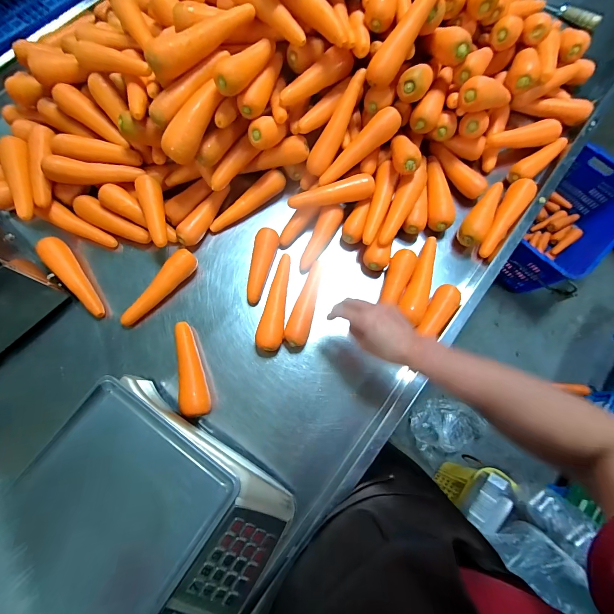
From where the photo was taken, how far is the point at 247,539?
421mm

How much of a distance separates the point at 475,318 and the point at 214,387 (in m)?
1.243

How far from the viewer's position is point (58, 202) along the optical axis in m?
0.577

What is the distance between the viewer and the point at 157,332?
54.4 centimetres

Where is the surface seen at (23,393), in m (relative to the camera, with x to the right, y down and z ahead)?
(-0.502, 0.154, 0.516)

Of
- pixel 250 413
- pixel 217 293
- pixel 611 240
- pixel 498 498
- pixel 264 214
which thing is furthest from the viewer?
pixel 611 240

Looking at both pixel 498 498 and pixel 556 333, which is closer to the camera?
pixel 498 498

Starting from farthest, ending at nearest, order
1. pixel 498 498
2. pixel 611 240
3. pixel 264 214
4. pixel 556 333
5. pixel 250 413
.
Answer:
pixel 556 333, pixel 611 240, pixel 498 498, pixel 264 214, pixel 250 413

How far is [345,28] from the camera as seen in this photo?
0.504m

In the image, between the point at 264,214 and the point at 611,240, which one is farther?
the point at 611,240

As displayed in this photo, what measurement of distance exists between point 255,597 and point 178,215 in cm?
63.9

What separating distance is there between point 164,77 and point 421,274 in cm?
53.8

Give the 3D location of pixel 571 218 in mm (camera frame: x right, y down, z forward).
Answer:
(1336, -448, 1595)

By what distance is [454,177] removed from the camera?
0.657 m

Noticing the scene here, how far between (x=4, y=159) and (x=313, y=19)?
0.611 m

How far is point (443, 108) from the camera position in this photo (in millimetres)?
608

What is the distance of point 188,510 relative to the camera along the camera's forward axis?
37.5 centimetres

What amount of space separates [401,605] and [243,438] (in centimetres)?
35.1

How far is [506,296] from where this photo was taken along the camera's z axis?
1432mm

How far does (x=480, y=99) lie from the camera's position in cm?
54.7

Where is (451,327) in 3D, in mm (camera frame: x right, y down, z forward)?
(251, 35, 537)

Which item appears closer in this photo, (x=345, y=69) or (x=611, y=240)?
(x=345, y=69)

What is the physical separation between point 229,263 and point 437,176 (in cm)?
45.8
